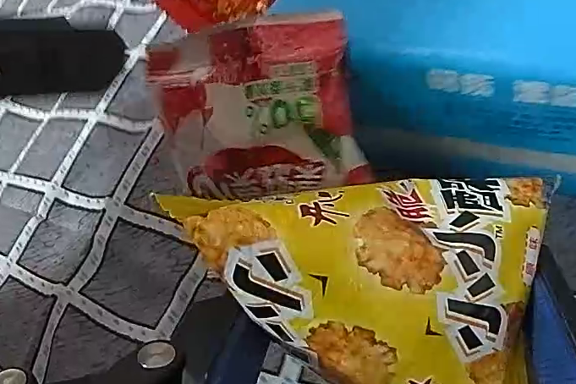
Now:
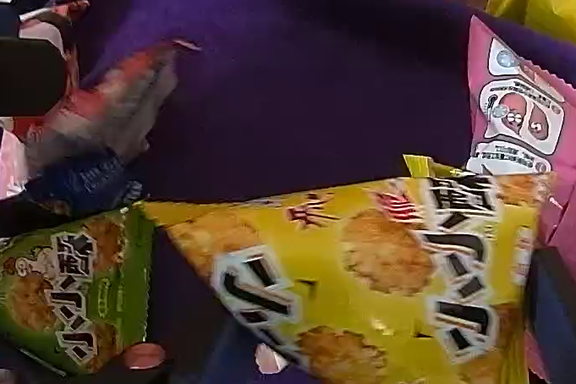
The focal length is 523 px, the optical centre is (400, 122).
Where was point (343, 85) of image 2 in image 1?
out of view
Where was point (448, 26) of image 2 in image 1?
out of view
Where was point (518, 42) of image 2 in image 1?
out of view
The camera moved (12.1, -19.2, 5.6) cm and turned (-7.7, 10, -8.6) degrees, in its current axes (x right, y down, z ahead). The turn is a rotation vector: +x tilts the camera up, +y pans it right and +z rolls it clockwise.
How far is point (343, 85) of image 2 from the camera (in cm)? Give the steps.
Match in image 1: out of view, so can't triangulate
Estimated depth ≈ 22.8 cm
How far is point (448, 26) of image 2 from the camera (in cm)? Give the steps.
Match in image 1: out of view, so can't triangulate
Estimated depth ≈ 21.8 cm
